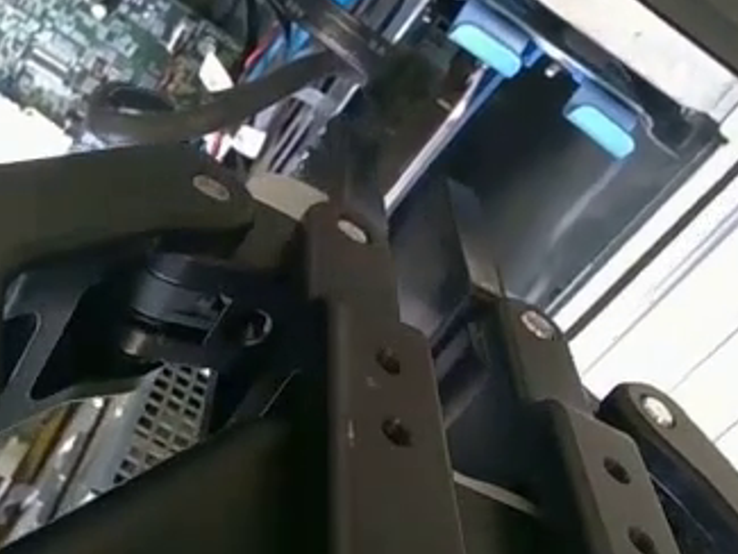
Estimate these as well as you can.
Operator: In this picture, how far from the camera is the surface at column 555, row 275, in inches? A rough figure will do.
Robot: 9
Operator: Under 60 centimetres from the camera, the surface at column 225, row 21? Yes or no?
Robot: yes
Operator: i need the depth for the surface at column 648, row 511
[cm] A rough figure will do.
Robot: 9
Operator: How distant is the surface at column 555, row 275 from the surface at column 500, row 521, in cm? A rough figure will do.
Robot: 14
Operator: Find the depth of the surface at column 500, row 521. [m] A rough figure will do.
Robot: 0.09
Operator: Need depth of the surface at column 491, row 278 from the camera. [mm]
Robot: 134
